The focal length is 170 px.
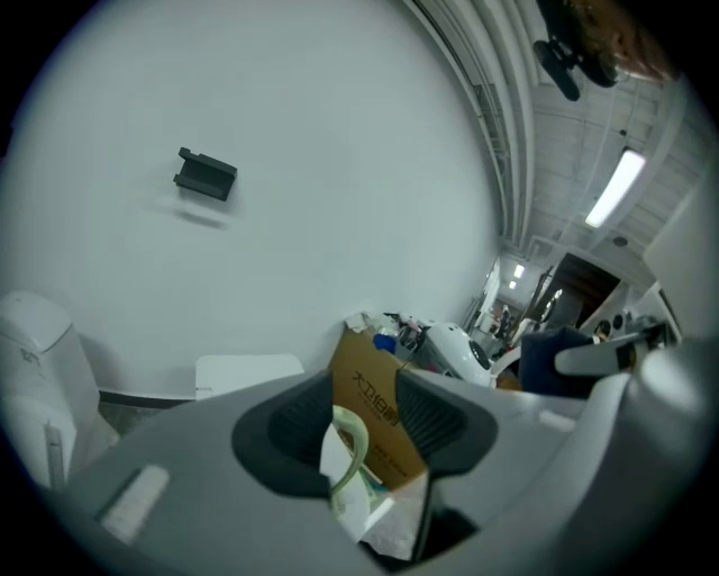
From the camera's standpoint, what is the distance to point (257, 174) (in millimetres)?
437

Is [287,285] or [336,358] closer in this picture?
[287,285]

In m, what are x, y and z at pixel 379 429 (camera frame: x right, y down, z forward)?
(0.076, 0.710, 0.702)

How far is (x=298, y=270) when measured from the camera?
2.212ft

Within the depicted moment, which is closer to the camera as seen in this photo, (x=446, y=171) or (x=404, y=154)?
(x=404, y=154)

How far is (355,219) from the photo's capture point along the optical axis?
728 mm

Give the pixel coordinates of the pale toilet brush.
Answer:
(349, 501)

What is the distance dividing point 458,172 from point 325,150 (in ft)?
3.639

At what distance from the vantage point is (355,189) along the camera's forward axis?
26.15 inches

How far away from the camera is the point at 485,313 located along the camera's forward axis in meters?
3.901

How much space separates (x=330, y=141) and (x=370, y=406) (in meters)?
1.203

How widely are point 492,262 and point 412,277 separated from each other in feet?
9.159

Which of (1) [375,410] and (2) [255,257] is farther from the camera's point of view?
(1) [375,410]

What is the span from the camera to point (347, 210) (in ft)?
2.260

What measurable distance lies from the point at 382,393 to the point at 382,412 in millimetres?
102

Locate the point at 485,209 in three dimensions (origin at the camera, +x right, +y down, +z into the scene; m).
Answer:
(1.463, -0.942, 1.665)

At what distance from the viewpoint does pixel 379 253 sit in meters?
0.899

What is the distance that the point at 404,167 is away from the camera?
755 millimetres
